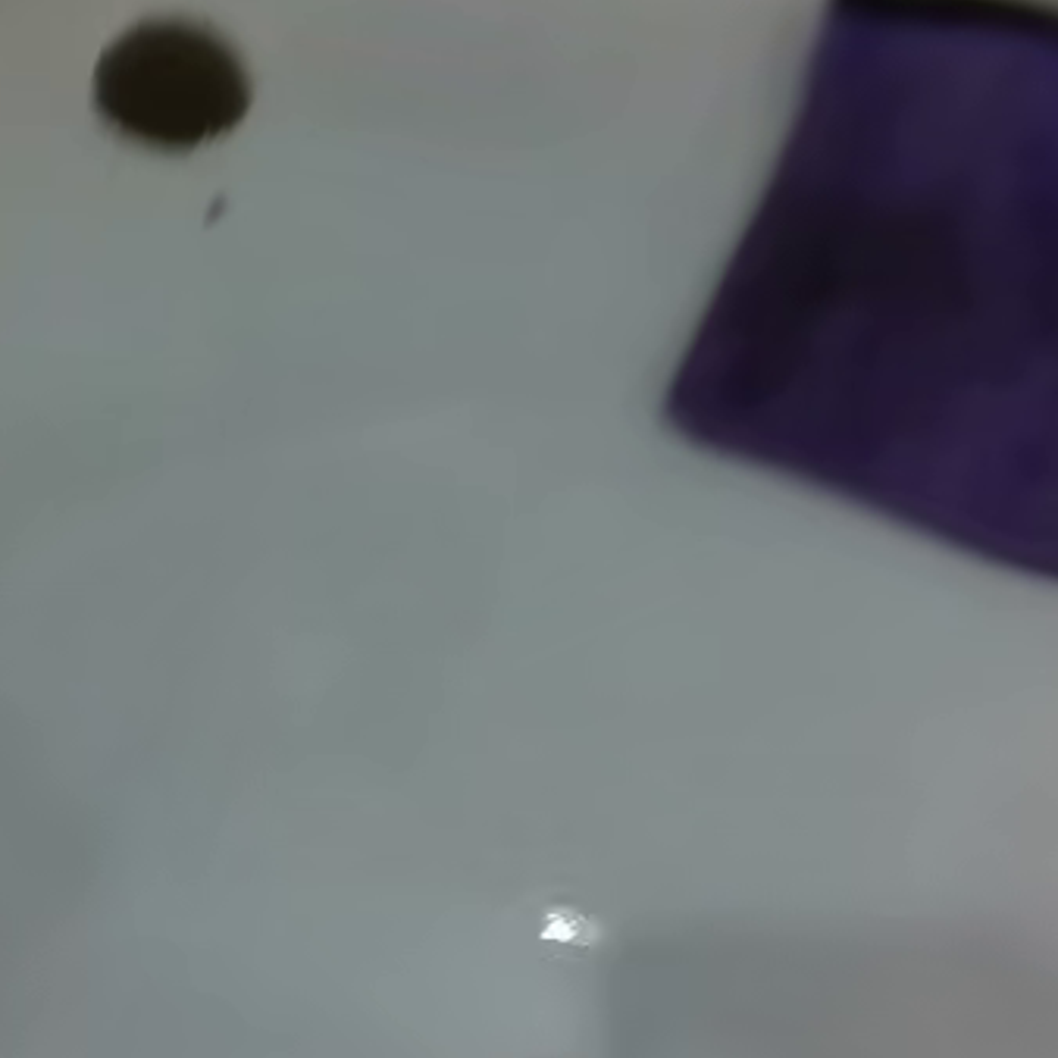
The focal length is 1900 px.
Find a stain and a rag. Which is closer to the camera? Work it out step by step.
Stain: at (170, 86), depth ~ 47.4 cm
Rag: at (965, 273), depth ~ 43.1 cm
Depths: 43.1 < 47.4
Answer: rag
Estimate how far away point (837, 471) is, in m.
0.428
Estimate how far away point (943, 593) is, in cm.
42.4
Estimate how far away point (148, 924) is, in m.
0.437
